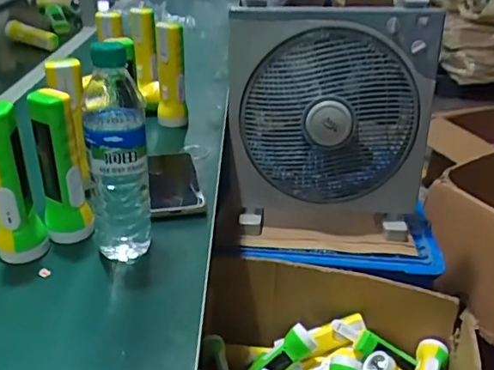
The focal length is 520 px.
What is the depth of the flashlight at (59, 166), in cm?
55.1
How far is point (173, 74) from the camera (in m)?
0.82
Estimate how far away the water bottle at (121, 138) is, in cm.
52.3
